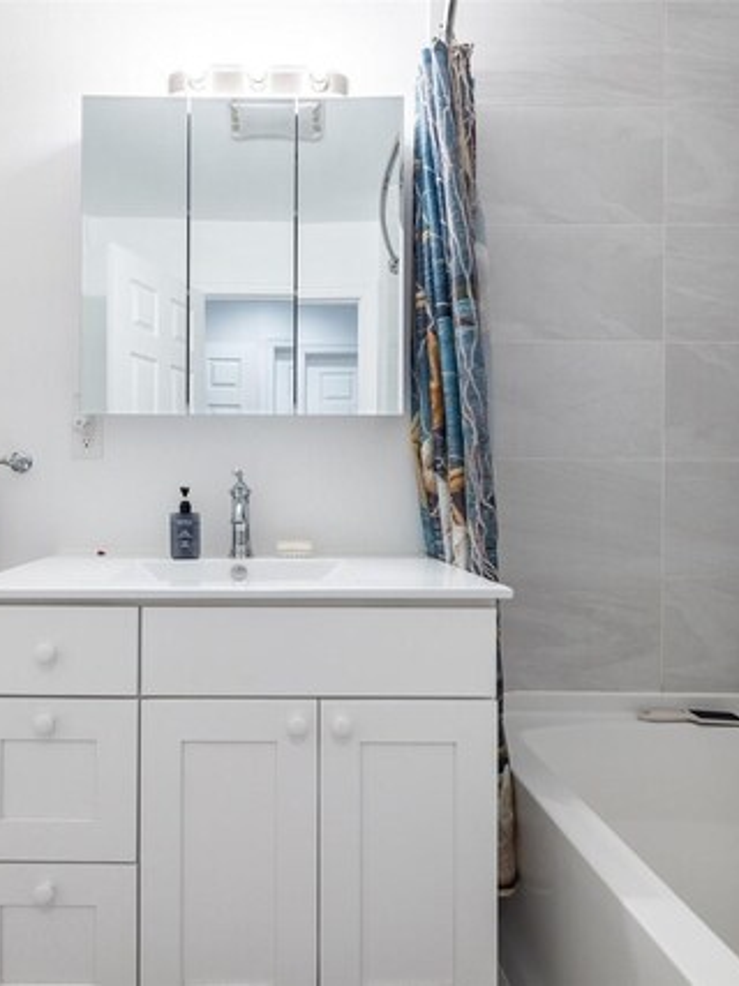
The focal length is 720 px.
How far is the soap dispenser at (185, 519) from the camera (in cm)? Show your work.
Edges: (185, 486), (185, 559)
Real span ≈ 17.4 cm
Span in pixels = 559 - 486 = 73 px
Distance from the camera = focal length × real span / span in pixels = 720 × 17.4 / 73 = 171.6 cm
